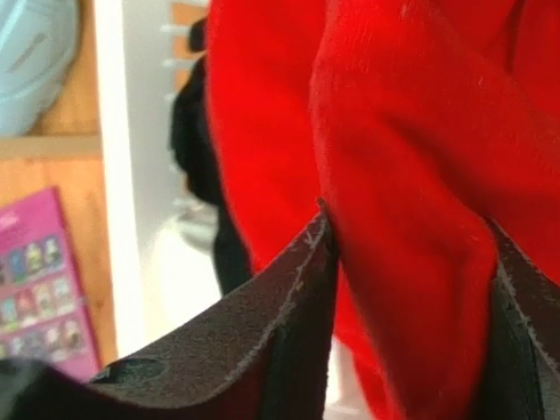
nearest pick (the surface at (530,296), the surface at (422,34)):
surface at (530,296)
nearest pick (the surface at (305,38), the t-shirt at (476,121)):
t-shirt at (476,121)
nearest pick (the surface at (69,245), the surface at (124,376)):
surface at (124,376)
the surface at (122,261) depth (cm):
43
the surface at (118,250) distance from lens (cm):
43
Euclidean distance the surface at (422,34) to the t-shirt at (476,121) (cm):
2
